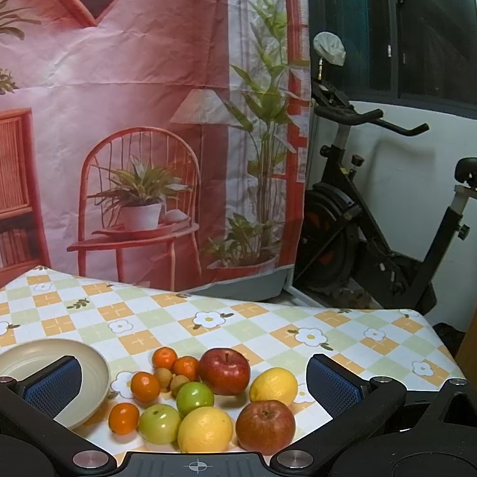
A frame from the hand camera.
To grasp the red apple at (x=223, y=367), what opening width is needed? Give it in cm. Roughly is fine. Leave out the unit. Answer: 6
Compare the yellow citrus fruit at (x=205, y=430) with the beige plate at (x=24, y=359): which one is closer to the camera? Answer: yellow citrus fruit
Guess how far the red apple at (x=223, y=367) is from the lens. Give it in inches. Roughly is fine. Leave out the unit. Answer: 17
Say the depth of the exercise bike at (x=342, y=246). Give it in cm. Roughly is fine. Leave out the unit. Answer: 139
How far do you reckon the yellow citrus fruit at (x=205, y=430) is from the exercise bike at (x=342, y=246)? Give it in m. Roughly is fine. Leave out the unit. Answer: 1.26
